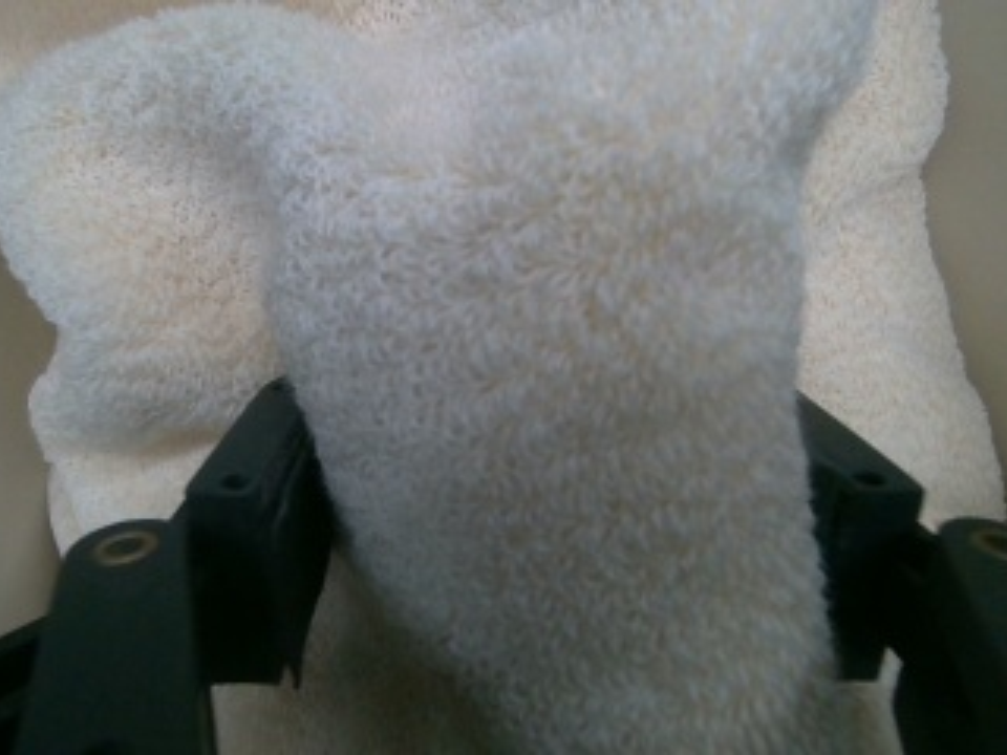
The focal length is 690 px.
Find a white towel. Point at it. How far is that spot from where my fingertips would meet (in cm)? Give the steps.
Where the fingertips would meet: at (508, 423), depth ~ 11.4 cm
White towel: at (442, 206), depth ~ 7.7 cm
Forward = object depth - fingertip depth = 7.7 - 11.4 = -3.7 cm
Right of the fingertips ~ -1.1 cm
Down from the fingertips ~ -2.7 cm
Total distance = sqrt(forward**2 + right**2 + down**2) = sqrt((-3.7)**2 + (-1.1)**2 + (-2.7)**2) = 4.7 cm
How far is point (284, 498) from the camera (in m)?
0.077
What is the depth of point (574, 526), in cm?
7.4
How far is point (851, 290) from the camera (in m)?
0.115
